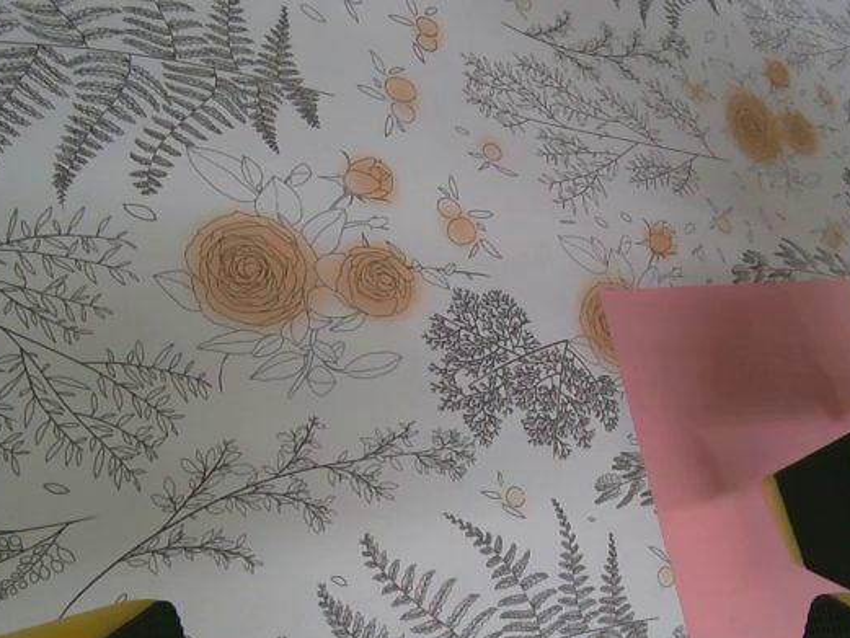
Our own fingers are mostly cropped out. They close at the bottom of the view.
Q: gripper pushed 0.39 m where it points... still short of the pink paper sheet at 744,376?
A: no
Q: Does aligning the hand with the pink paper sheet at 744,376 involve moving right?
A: yes
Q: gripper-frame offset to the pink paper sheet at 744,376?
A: right 0.122 m, then down 0.052 m, then forward 0.204 m
